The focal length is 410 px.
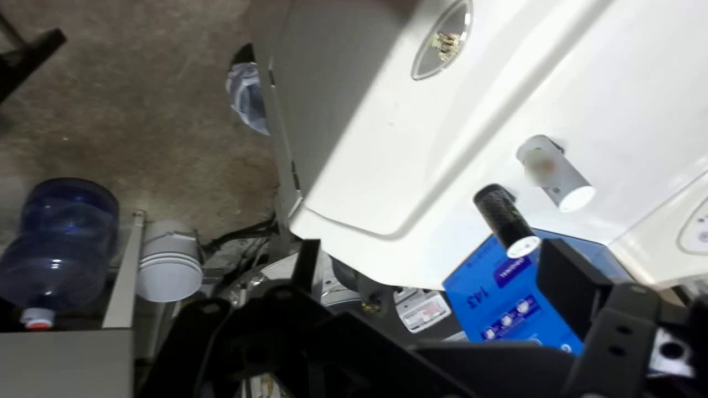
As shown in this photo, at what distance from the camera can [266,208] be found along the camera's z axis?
177.3 cm

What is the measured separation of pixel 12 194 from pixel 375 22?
149.8cm

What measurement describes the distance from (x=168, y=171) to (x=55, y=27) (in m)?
0.55

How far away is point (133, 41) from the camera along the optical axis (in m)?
1.15

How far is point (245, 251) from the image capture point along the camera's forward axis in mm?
1781

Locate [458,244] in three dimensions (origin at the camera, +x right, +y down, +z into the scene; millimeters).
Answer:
(158, 68, 634)

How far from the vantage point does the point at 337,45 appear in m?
0.58

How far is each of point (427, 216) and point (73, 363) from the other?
104.2 centimetres

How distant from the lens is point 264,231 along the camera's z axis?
5.711 ft

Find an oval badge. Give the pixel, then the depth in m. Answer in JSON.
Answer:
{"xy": [444, 41], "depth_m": 0.428}

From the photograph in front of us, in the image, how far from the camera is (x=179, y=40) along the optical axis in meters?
1.18

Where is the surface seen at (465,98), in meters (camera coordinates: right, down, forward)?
(0.122, -0.117, 0.458)

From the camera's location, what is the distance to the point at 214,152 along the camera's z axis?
1.49 meters

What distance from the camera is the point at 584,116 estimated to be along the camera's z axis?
1.574ft

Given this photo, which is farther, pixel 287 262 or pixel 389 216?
pixel 287 262

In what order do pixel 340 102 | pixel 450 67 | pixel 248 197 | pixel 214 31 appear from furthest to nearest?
1. pixel 248 197
2. pixel 214 31
3. pixel 340 102
4. pixel 450 67

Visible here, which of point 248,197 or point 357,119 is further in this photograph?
point 248,197

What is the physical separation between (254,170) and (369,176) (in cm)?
114.3
